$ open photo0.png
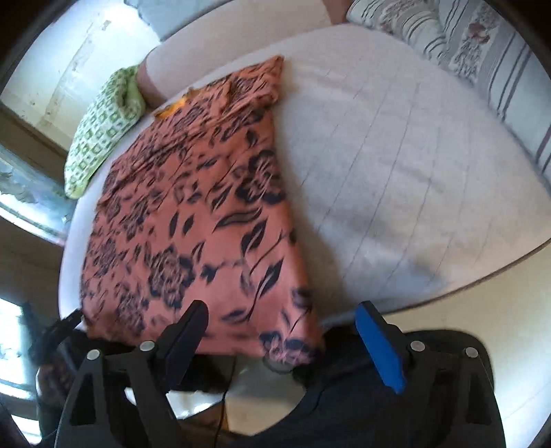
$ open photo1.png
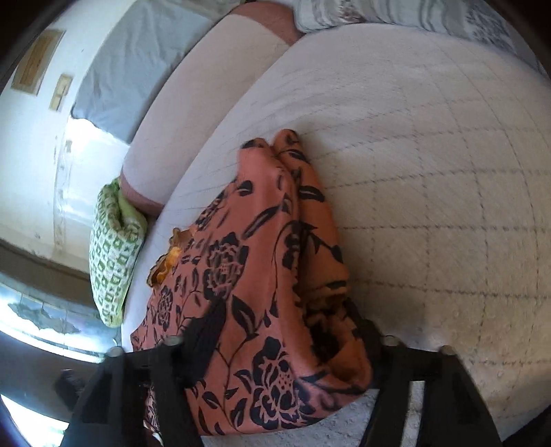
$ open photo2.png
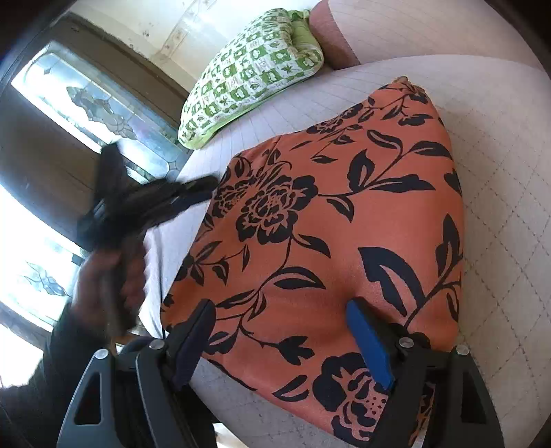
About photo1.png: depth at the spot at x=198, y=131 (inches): 18.8
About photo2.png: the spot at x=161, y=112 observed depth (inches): 30.8
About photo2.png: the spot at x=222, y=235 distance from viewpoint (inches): 7.4
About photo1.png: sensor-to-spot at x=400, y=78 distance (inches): 4.8
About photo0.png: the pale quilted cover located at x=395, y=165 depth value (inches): 5.7
